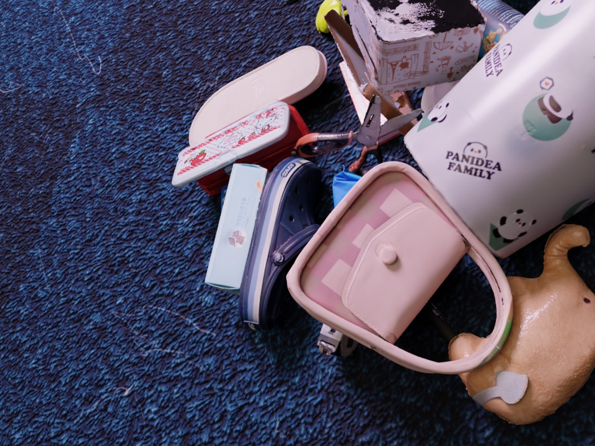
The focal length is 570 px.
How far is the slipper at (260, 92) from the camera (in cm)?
90.4
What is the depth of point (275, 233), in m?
0.729
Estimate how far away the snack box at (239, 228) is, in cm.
79.3
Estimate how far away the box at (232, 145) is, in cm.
84.1
